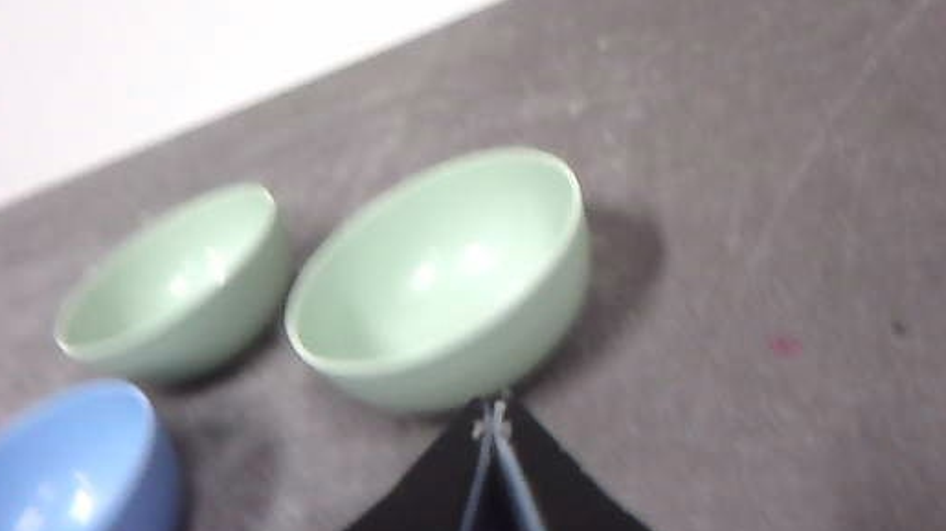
(1) Is the fingertip distance to the blue bowl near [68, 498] shorter than 16 cm? Yes or no?
Solution: No.
